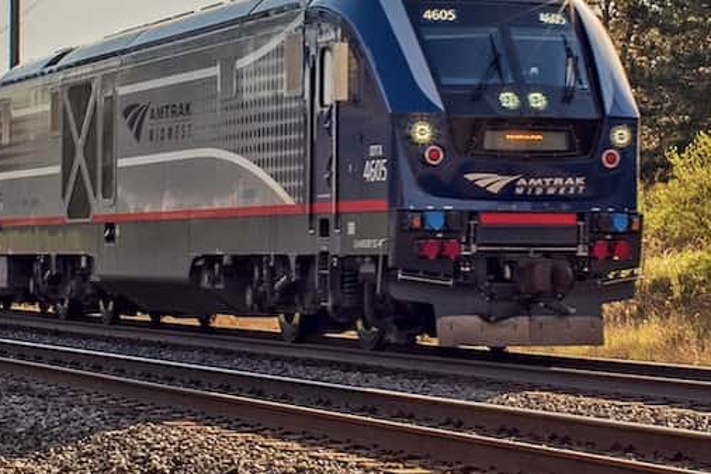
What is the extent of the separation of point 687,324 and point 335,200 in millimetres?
6434

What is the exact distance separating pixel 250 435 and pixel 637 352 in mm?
9194

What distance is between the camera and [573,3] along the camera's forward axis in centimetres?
1705

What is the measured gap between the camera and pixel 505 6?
1655 cm

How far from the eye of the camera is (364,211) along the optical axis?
16.0 metres

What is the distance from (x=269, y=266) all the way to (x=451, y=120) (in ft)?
10.8

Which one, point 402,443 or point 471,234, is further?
point 471,234

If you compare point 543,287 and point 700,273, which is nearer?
point 543,287

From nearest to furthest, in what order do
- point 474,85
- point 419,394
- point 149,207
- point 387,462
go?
point 387,462
point 419,394
point 474,85
point 149,207

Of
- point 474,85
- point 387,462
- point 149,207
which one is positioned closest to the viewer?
point 387,462

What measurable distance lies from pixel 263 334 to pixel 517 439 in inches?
410

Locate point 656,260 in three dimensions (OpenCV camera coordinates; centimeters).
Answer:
(560, 43, 3275)

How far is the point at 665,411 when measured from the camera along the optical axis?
481 inches

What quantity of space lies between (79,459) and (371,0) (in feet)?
21.6

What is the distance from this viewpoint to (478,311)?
626 inches

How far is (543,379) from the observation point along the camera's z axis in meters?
14.7

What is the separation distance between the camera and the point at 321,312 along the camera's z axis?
62.4 feet

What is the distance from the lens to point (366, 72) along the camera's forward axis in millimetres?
15968

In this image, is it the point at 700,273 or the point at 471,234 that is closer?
the point at 471,234

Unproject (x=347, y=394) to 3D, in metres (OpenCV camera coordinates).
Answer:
(-0.06, 1.17, 13.00)

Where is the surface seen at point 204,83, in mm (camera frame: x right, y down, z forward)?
(-1665, -1689, 19068)

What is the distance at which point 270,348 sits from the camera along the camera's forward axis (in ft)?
60.0

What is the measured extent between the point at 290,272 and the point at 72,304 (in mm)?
7870
